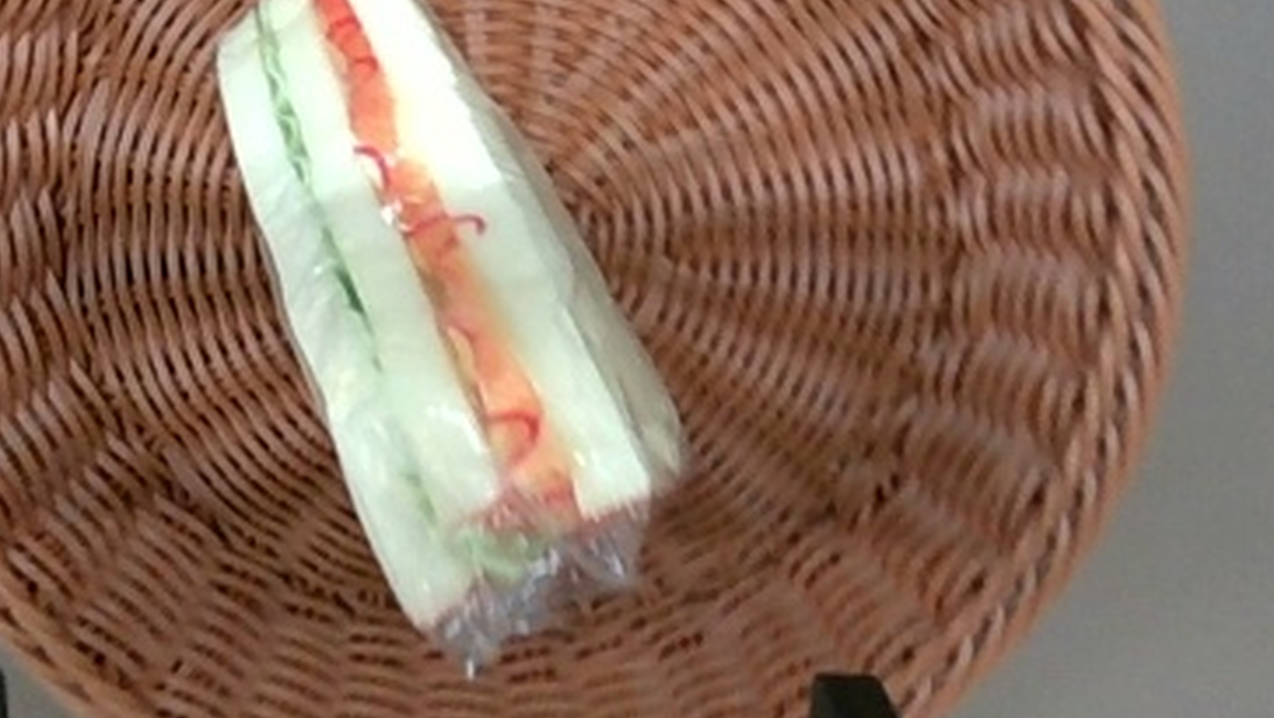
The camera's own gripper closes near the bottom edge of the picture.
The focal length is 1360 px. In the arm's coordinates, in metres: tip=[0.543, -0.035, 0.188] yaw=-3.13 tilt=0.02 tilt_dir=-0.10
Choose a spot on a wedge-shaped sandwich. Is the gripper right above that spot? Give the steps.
Wedge-shaped sandwich: pixel (439, 299)
Going straight down, the gripper lands at: (454, 510)
Offset right in the image ≈ -0.004 m
Offset up in the image ≈ 0.031 m
Image right, in the arm's axes = (cos(yaw), sin(yaw)) = (cos(-3.13), sin(-3.13)) = (-1.000, -0.012)
Image up, in the arm's axes = (-sin(yaw), cos(yaw)) = (0.012, -1.000)
Move = offset right × image right + offset up × image up = -0.004 × (-1.000, -0.012) + 0.031 × (0.012, -1.000) = (0.004, -0.031) m
New position = tip + move = (0.543, -0.035) + (0.004, -0.031) = (0.547, -0.066) m
Distance to move = √(0.004² + (-0.031)²) = 0.031 m
Lined up (within 0.02 m)? 0.031 ≥ 0.02, so no
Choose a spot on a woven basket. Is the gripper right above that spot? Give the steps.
Woven basket: pixel (936, 33)
Going straight down, the gripper lands at: (454, 510)
Offset right in the image ≈ 0.108 m
Offset up in the image ≈ 0.079 m
Image right, in the arm's axes = (cos(yaw), sin(yaw)) = (cos(-3.13), sin(-3.13)) = (-1.000, -0.012)
Image up, in the arm's axes = (-sin(yaw), cos(yaw)) = (0.012, -1.000)
Move = offset right × image right + offset up × image up = 0.108 × (-1.000, -0.012) + 0.079 × (0.012, -1.000) = (-0.107, -0.080) m
New position = tip + move = (0.543, -0.035) + (-0.107, -0.080) = (0.436, -0.115) m
Distance to move = √((-0.107)² + (-0.080)²) = 0.134 m
Lined up (within 0.02 m)? 0.134 ≥ 0.02, so no
